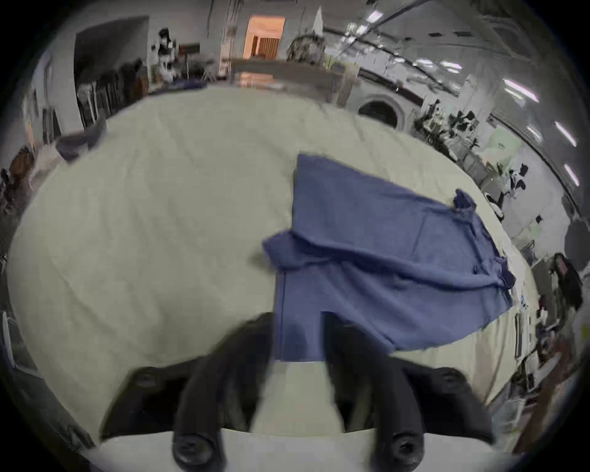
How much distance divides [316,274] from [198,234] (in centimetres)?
13.5

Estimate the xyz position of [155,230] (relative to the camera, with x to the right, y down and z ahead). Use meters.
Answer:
(-0.161, -0.007, 0.161)

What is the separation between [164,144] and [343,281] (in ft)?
1.252

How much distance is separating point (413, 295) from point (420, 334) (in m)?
0.055

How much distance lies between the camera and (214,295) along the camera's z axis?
14.5cm

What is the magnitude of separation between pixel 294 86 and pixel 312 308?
1.456m

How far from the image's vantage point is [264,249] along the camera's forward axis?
0.178 metres

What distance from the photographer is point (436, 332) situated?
16.4 centimetres

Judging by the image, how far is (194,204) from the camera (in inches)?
7.52

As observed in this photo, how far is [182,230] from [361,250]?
201 millimetres

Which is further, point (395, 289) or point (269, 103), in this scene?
point (269, 103)

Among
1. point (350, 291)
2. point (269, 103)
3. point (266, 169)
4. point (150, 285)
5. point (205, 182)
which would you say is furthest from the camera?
point (269, 103)

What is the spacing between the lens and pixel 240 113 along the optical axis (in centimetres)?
37.2

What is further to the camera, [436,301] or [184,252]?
[436,301]

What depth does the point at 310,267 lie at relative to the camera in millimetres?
184

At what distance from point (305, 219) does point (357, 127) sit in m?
0.481

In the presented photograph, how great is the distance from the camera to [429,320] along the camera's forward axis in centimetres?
17.3

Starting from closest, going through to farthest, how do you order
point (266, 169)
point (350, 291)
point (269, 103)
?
point (350, 291) → point (266, 169) → point (269, 103)

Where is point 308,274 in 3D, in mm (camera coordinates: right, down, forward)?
(14, 40, 178)

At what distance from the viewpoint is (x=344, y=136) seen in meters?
0.409

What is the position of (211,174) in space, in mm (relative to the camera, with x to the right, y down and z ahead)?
(-120, -89, 224)

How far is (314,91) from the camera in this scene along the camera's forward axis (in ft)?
3.336
